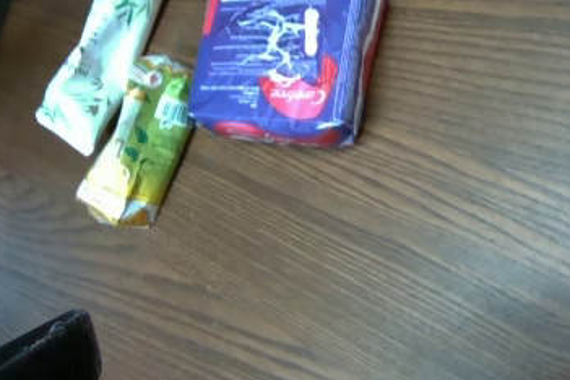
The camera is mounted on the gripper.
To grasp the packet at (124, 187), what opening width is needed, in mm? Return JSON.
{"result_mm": 52}

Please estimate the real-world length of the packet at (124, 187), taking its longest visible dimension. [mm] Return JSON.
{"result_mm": 135}

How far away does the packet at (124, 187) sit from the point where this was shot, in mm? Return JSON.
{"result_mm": 404}

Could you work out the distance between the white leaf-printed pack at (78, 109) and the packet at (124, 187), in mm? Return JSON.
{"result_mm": 86}

